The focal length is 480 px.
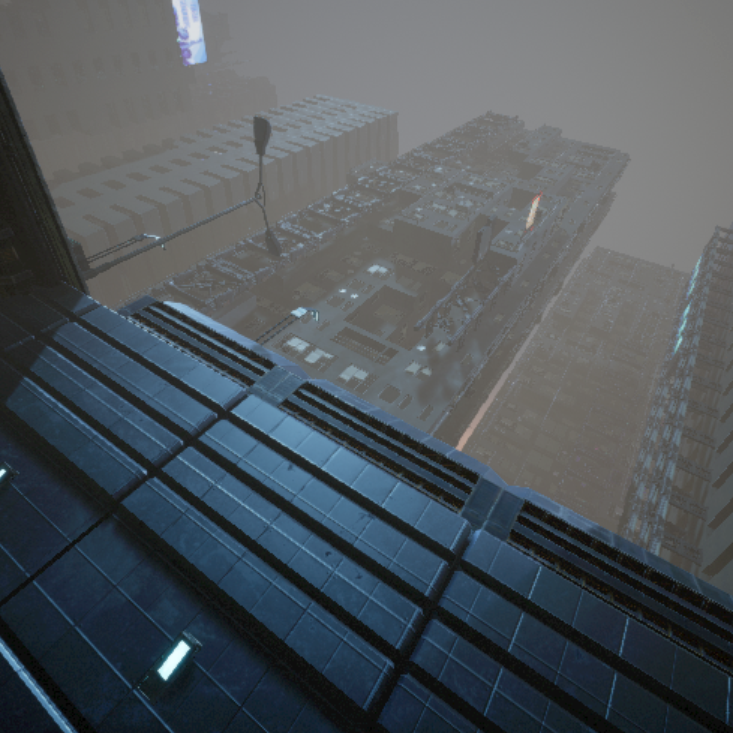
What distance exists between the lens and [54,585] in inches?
345

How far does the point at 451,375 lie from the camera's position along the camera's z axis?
3283 cm

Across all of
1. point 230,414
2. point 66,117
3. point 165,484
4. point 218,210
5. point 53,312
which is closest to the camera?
point 165,484

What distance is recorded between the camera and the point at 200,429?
11.1 metres

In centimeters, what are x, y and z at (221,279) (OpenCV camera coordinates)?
(-1146, -702, 3762)

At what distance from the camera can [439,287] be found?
41012mm

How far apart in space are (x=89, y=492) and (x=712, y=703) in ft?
37.1

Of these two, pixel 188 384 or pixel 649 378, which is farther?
pixel 649 378

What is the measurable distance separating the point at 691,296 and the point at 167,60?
8219 centimetres

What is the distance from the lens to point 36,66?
6052 centimetres

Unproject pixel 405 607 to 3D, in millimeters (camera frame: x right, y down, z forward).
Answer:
(663, 3986, 8442)

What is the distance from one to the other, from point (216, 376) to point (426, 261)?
3417 centimetres

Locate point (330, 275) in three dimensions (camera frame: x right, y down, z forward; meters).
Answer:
(-3.13, -8.17, 41.51)

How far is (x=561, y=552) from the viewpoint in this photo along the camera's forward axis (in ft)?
31.7

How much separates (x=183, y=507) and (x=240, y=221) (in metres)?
56.0

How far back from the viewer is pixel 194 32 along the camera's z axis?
74645mm

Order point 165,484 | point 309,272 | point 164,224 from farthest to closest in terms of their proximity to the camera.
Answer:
point 164,224 > point 309,272 > point 165,484

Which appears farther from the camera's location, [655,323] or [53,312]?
[655,323]

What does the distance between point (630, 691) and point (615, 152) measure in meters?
77.8

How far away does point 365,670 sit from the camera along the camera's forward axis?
780 centimetres

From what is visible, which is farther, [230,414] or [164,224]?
[164,224]

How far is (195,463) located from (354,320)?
94.9 feet

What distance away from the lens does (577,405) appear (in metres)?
64.9
